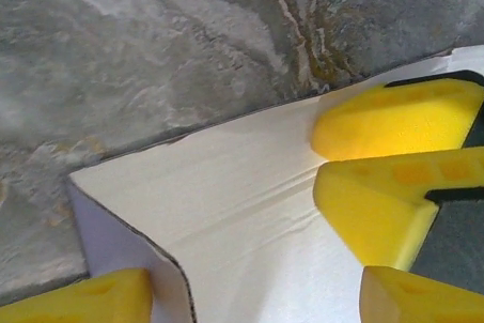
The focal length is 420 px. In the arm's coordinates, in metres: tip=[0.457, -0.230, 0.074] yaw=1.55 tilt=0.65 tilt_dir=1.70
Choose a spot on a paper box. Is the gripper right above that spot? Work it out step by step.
Paper box: at (208, 208)
Spot straight below the gripper: (152, 196)
Gap right in the picture ≈ 0.021 m
Gap up in the picture ≈ -0.012 m
Picture right, in the arm's axes = (cos(yaw), sin(yaw)) = (cos(1.55), sin(1.55)) = (0.021, 1.000)
Picture up, in the arm's axes = (-sin(yaw), cos(yaw)) = (-1.000, 0.021)
Move = gap right × picture right + gap up × picture up = 0.021 × (0.021, 1.000) + (-0.012) × (-1.000, 0.021) = (0.012, 0.021) m
Target = tip + move = (0.457, -0.230) + (0.012, 0.021) = (0.469, -0.209) m
Length of the move = √(0.012² + 0.021²) = 0.024 m
Lined up (within 0.02 m)? 0.024 ≥ 0.02, so no
